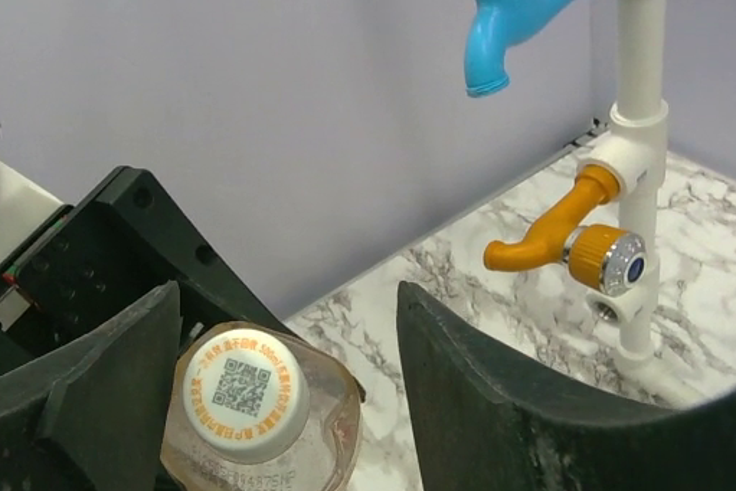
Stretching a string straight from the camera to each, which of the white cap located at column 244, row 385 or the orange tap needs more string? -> the orange tap
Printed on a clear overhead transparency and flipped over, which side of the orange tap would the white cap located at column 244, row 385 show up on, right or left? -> right
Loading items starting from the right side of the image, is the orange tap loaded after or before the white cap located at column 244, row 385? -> before
